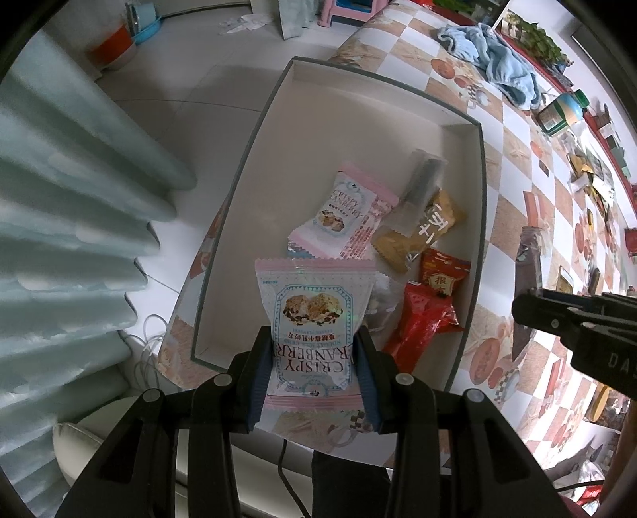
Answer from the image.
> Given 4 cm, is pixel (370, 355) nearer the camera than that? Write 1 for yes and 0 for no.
0
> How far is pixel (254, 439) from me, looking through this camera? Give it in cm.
Approximately 65 cm.
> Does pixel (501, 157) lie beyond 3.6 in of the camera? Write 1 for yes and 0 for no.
1
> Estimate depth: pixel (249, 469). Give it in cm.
Approximately 53 cm.
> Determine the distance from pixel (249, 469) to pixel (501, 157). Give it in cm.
Approximately 91 cm.
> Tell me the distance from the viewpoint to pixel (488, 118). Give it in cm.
Approximately 22 cm.
